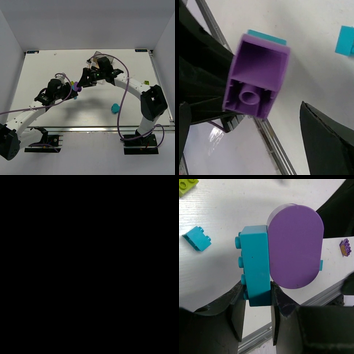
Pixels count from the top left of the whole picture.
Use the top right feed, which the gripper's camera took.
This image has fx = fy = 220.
### the purple brick @ column 256, row 77 how wide
0.032 m

### Depth estimate for the purple brick @ column 256, row 77, please.
0.134 m

### How long is the purple brick @ column 256, row 77 in actual size?
0.053 m

